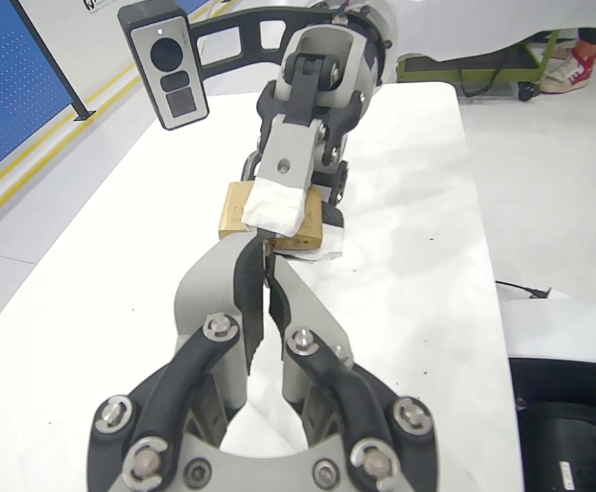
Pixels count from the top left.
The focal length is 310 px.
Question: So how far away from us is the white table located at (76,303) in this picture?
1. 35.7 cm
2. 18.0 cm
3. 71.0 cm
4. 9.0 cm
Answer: 1

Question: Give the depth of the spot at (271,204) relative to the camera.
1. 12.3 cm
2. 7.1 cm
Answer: 1

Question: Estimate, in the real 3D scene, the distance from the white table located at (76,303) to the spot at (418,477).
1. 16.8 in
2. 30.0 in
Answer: 1

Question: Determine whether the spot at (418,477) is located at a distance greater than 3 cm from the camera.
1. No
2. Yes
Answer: 2

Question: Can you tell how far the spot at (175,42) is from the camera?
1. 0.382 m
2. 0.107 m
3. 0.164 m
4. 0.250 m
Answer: 3

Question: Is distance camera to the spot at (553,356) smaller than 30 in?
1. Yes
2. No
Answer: 1

